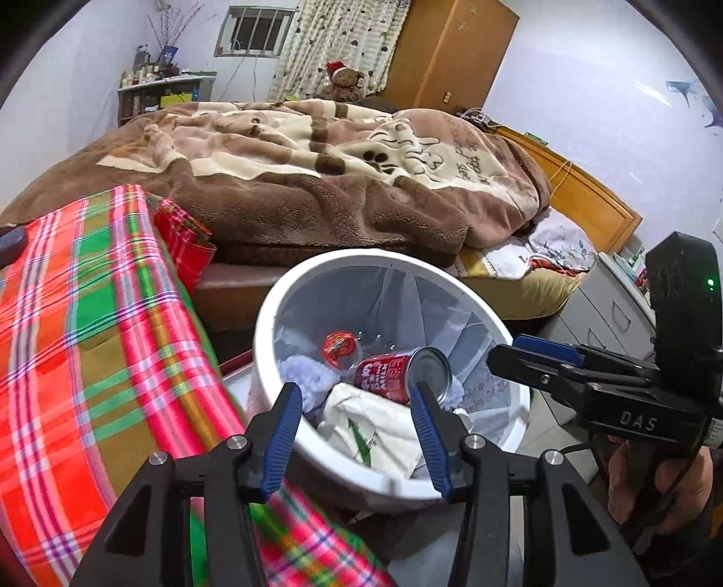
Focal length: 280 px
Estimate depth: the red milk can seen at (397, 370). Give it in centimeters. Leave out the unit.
20.7
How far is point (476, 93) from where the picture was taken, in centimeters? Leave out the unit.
141.2
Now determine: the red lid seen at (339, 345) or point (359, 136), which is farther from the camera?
point (359, 136)
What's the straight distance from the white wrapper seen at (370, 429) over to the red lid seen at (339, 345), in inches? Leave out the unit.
4.2
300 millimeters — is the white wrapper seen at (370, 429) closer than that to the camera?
Yes.
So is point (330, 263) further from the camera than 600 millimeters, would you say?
No.
